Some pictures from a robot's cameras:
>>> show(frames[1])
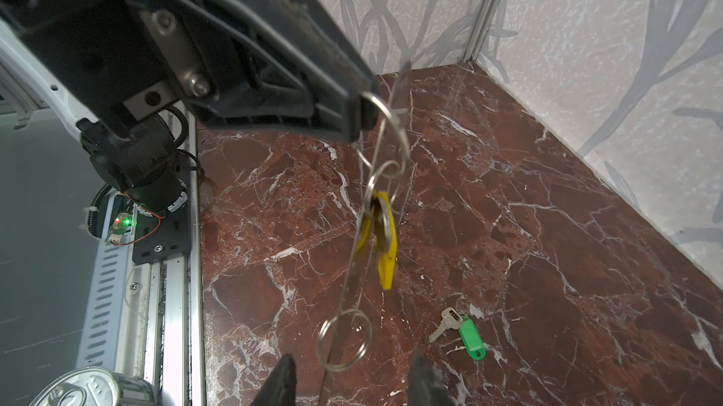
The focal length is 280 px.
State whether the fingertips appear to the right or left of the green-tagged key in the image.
left
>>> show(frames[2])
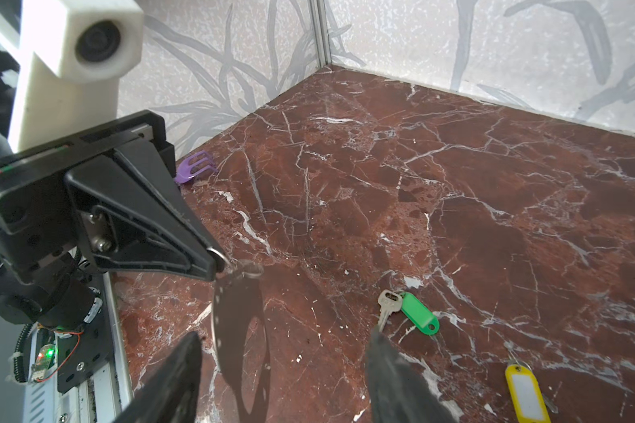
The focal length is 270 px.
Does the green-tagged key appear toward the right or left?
right
